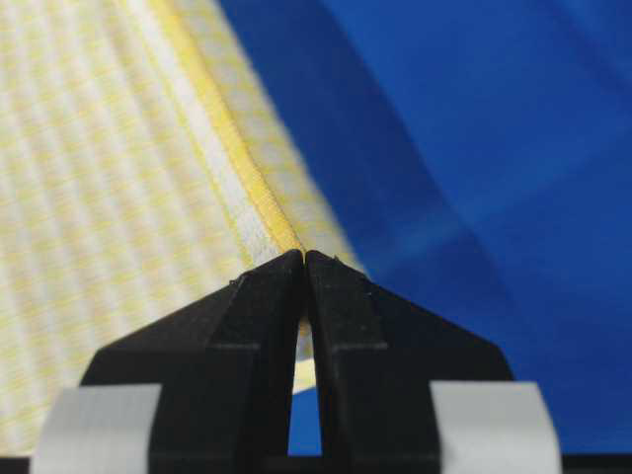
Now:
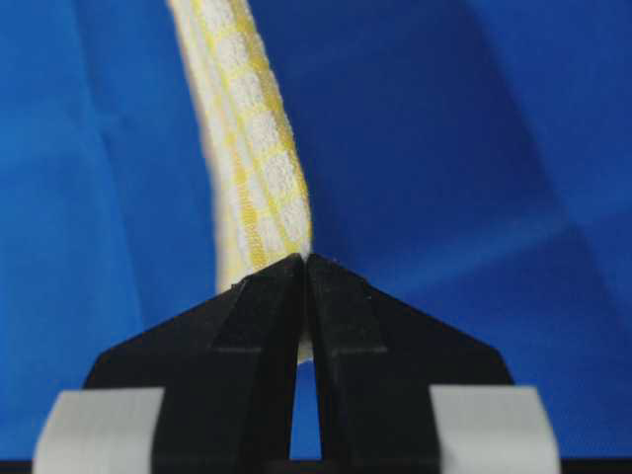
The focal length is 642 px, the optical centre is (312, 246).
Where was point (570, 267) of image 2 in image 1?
[496, 269]
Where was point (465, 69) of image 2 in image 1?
[364, 66]
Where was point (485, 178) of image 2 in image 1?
[395, 180]
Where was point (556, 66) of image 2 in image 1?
[460, 54]
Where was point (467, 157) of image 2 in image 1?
[374, 160]
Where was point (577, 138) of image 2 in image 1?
[489, 129]
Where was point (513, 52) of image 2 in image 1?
[413, 44]
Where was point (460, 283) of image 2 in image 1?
hidden
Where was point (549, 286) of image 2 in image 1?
[475, 293]
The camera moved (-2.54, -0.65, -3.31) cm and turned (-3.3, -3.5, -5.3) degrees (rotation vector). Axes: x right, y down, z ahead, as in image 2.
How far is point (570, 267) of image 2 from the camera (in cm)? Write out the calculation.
Match in image 1: (496, 269)
Lens distortion: small
Corrected for the turn = (496, 269) rotated by (3.3, 3.5, 5.3) degrees = (538, 251)
Shift in x = 538 − 570 = -32 px
Pixels from centre = 538 − 312 = 226 px
Depth = (focal length × move right − pixels from centre × move ahead) / shift = (642 × (-2.54) − 226 × (-3.31)) / (-32) = (-1630.68 − (-748.06)) / (-32) = -882.62 / (-32) = 27.6 cm
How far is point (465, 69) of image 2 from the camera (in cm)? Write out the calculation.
Match in image 1: (364, 66)
Lens distortion: small
Corrected for the turn = (364, 66) rotated by (3.3, 3.5, 5.3) degrees = (424, 31)
Shift in x = 424 − 465 = -41 px
Pixels from centre = 424 − 312 = 112 px
Depth = (focal length × move right − pixels from centre × move ahead) / shift = (642 × (-2.54) − 112 × (-3.31)) / (-41) = (-1630.68 − (-370.72)) / (-41) = -1259.96 / (-41) = 30.7 cm
